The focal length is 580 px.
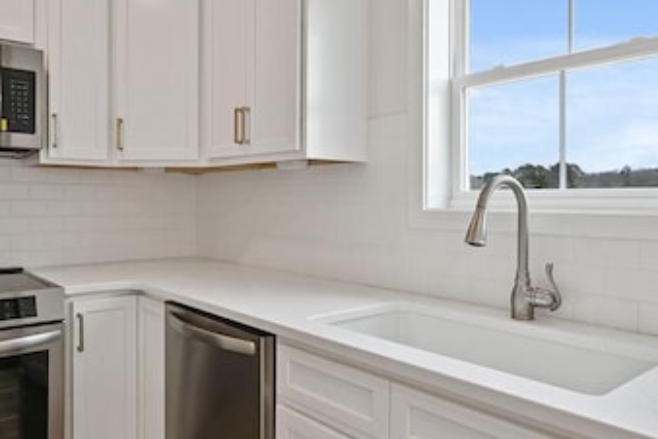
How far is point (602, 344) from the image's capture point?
148 cm

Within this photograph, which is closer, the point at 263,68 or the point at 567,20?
the point at 567,20

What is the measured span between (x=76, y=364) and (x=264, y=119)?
45.5 inches

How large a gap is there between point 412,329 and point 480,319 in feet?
0.94

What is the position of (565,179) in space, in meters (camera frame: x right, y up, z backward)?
(0.73, 0.13, -1.86)

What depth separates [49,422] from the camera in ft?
6.73

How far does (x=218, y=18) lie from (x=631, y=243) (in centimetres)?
179

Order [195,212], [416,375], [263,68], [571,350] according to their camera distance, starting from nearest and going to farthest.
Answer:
[416,375]
[571,350]
[263,68]
[195,212]

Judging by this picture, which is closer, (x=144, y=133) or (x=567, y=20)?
(x=567, y=20)

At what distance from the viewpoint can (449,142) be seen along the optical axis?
6.95 feet

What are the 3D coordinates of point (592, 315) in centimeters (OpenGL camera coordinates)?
(71, -26, -166)

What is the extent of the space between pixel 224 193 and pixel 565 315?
184 centimetres

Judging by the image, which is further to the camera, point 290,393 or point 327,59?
point 327,59

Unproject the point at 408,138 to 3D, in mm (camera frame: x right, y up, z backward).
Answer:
(279, 292, -2101)

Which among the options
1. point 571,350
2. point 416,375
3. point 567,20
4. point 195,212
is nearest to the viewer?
point 416,375

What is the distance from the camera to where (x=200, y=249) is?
3.22m

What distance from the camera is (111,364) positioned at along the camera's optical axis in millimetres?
2232

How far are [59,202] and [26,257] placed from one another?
0.95ft

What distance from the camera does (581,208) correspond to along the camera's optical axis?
177cm

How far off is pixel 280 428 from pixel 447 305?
2.09ft

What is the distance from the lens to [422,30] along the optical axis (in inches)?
80.6

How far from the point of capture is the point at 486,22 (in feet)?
6.78

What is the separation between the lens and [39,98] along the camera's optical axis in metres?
2.28
